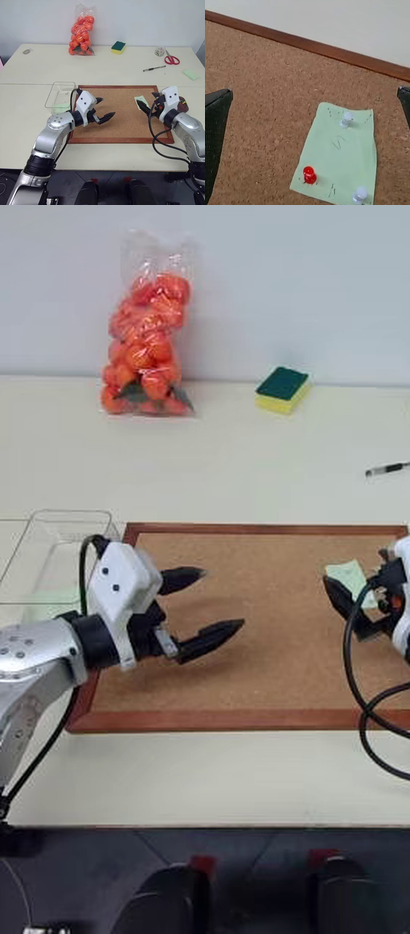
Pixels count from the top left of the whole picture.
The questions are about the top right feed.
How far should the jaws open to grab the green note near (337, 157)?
Somewhere near 49 mm.
